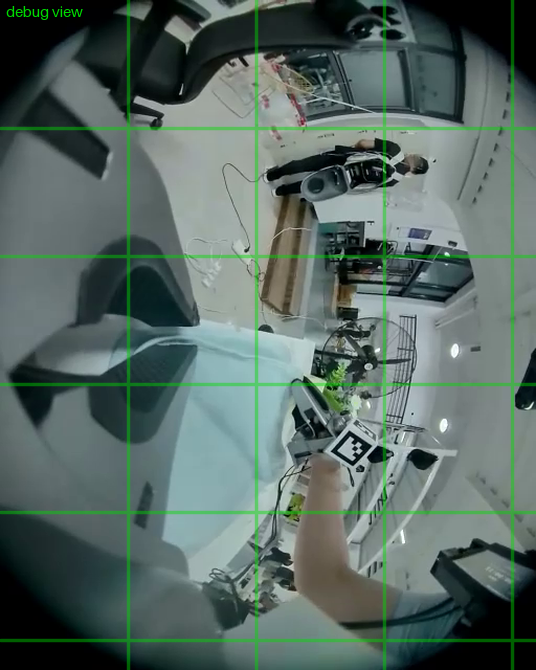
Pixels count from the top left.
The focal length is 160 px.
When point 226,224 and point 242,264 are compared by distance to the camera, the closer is point 226,224.
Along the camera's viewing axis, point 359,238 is 2.55 m out.
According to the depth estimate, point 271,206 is 1.49 m from the camera.
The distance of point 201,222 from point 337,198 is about 1.99 m.
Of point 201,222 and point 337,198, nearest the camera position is point 201,222.
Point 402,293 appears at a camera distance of 4.97 m.
